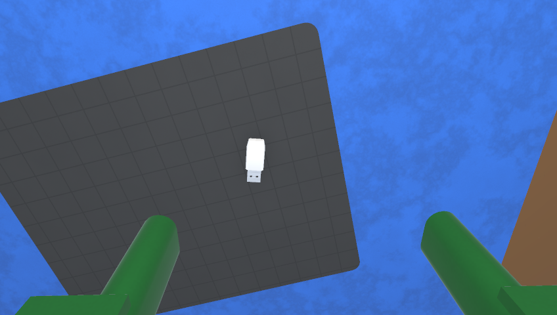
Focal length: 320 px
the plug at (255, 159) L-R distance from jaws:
Left 23mm
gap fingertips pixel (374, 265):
269mm
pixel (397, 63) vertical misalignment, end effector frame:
Up 31mm
